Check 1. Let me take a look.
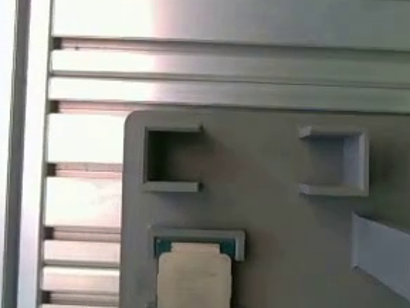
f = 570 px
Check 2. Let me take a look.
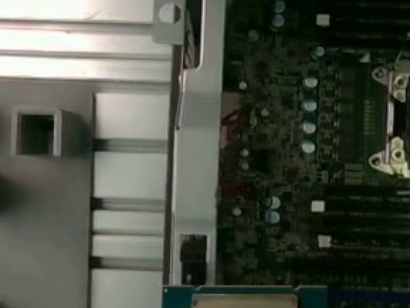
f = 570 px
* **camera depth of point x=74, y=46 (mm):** 383
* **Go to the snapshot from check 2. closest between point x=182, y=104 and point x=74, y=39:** point x=182, y=104
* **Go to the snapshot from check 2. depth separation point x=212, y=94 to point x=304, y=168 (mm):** 136
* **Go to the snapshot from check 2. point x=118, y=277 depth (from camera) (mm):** 383
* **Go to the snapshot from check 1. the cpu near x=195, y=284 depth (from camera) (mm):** 332
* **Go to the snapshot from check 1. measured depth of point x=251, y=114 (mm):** 349
